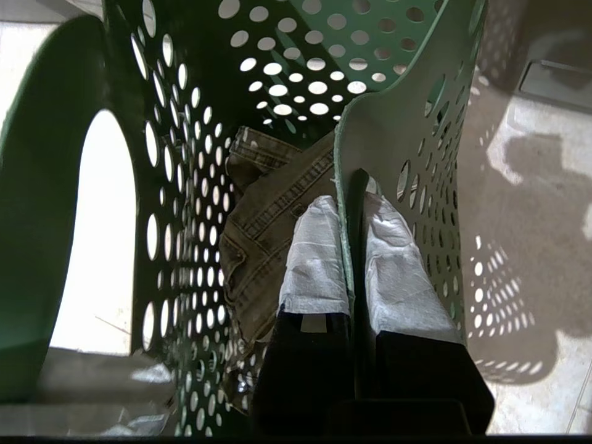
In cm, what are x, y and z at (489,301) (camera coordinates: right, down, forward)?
(28.9, 11.8, 57.7)

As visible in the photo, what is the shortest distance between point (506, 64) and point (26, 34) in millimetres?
1011

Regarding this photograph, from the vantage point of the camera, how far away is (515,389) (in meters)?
0.56

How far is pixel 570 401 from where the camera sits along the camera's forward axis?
1.741ft

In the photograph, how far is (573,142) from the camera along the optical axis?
1.719ft

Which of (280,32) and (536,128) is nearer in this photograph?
(280,32)

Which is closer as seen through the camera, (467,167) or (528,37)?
(528,37)

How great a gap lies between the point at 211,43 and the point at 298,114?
0.09 meters

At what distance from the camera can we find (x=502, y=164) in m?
0.56

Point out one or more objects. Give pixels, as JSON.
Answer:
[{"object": "clothes", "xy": [263, 216]}]

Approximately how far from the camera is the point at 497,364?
1.864 feet

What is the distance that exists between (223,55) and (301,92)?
0.06 metres

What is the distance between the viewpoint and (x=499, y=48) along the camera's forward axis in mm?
425

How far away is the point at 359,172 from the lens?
116mm

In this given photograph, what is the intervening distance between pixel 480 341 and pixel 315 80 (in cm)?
49.4

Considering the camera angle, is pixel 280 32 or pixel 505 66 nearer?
pixel 280 32

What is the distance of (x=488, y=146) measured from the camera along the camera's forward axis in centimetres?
56.5

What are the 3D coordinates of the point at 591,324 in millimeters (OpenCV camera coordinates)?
(407, 142, 524)
